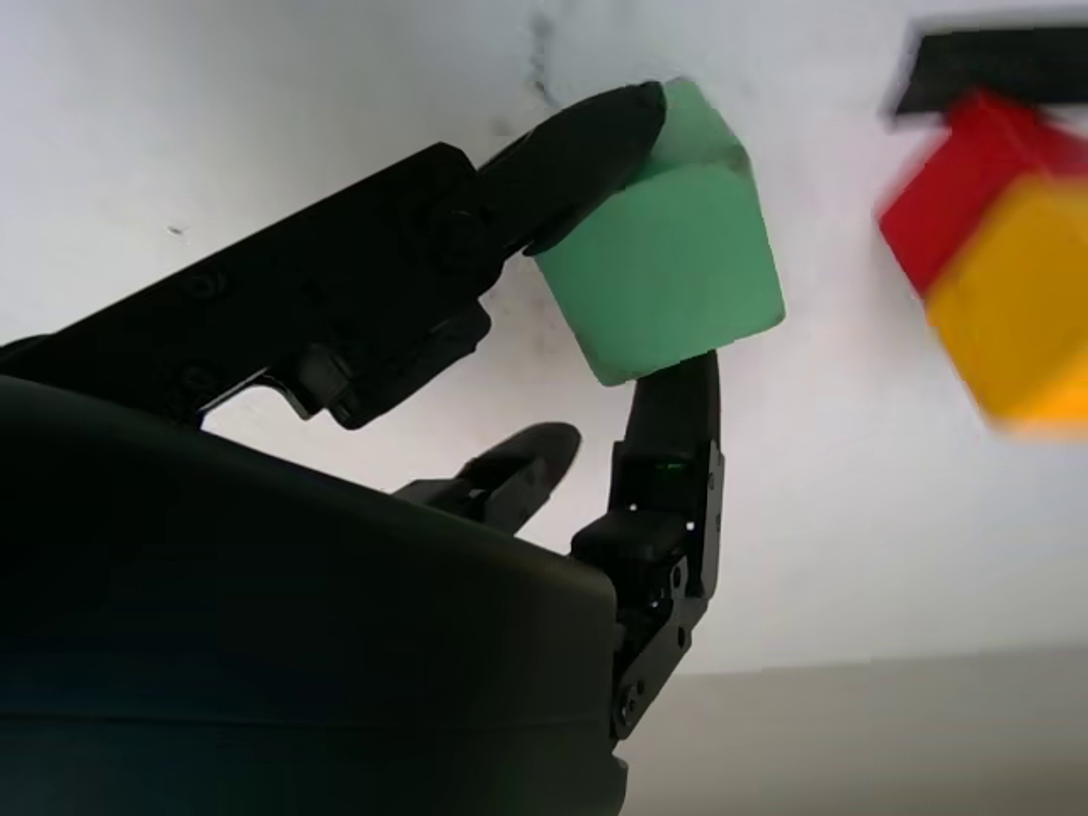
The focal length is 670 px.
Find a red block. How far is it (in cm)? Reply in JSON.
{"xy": [998, 140], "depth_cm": 18.6}
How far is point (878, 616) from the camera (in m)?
0.550
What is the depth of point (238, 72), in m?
0.184
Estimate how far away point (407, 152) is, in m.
0.205
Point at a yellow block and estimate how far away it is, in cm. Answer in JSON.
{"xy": [1007, 310], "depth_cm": 17.2}
